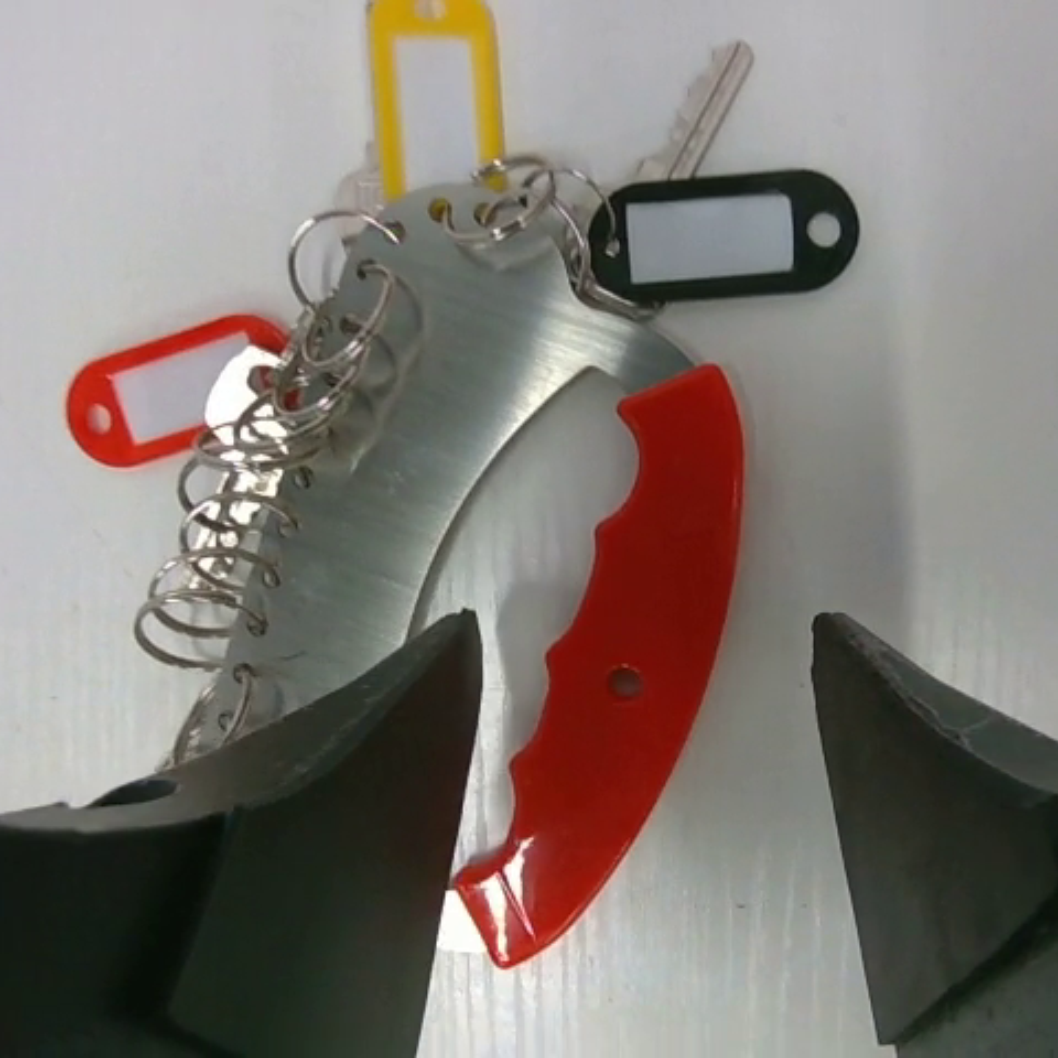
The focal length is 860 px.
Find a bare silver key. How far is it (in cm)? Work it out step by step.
Position in the image: (713, 93)
Endpoints: (660, 179), (748, 47)
Apparent span = sqrt((748 - 660)^2 + (179 - 47)^2) = 159 px
Real span: about 2.8 cm
Distance = focal length * real span / apparent span = 860 * 2.8 / 159 = 15.1 cm
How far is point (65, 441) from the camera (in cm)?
17.1
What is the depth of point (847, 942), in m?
0.157
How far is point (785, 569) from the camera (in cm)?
15.7
